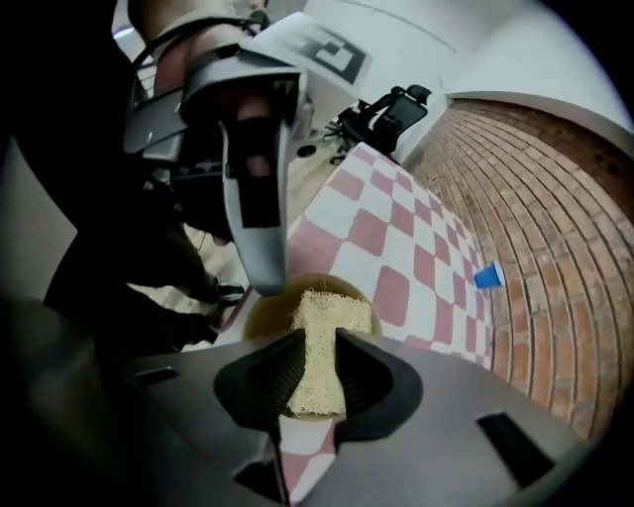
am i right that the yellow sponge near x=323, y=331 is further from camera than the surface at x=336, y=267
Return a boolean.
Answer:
false
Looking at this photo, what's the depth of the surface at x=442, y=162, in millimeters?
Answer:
990
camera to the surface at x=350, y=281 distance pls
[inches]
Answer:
7.7
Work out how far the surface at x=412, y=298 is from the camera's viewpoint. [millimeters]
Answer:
219
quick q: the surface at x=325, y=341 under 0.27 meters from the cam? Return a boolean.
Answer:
true
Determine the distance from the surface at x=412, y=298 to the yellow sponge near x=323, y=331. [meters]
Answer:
0.179
